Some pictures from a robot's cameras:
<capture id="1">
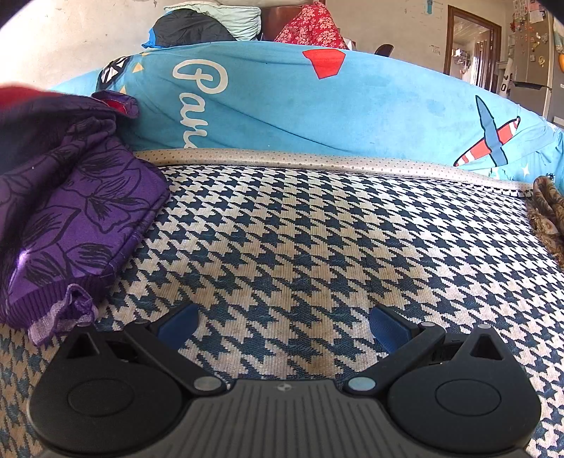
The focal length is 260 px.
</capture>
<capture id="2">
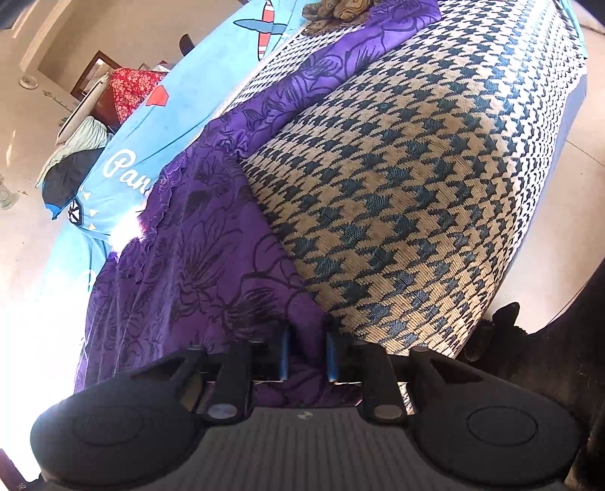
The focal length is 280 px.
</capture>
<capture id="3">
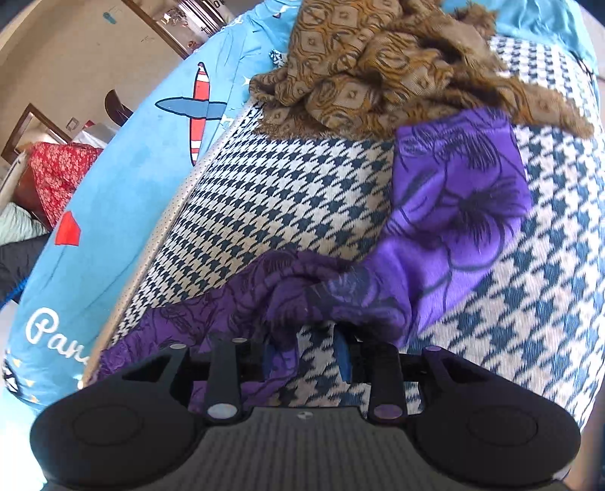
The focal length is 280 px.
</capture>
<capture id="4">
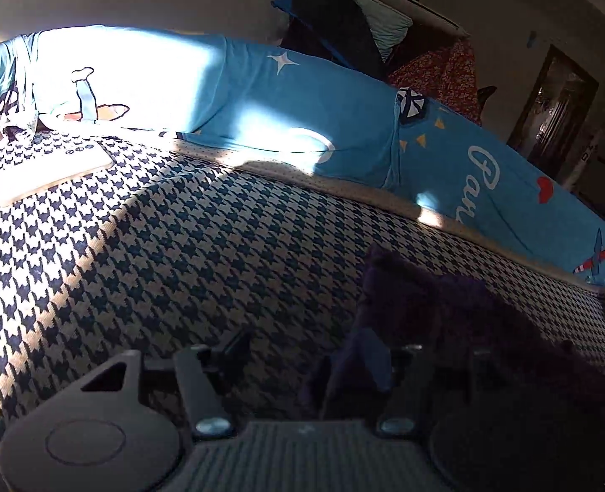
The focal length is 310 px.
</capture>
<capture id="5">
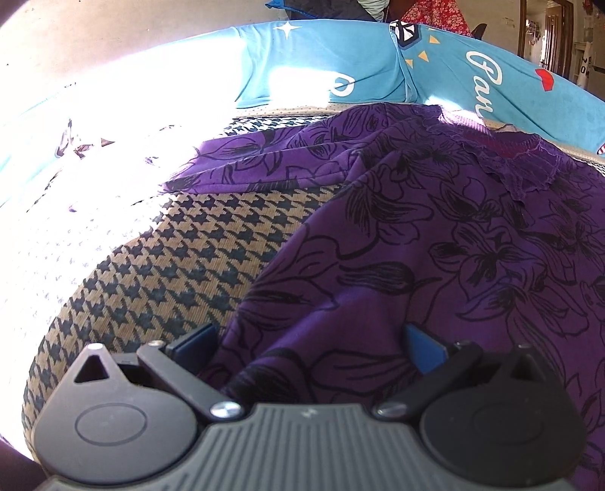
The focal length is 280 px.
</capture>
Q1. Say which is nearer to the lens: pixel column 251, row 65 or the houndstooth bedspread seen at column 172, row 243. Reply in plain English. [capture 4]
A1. I'd say the houndstooth bedspread seen at column 172, row 243.

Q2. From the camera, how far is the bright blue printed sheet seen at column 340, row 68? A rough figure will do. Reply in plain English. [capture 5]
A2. 395 mm from the camera.

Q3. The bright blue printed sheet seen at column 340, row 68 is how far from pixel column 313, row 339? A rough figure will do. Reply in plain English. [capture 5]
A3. Around 448 mm, point to point.

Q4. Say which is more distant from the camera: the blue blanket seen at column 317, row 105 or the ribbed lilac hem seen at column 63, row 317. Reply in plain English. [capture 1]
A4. I'd go with the blue blanket.

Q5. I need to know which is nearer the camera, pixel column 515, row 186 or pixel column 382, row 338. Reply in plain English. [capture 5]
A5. Pixel column 382, row 338 is nearer.

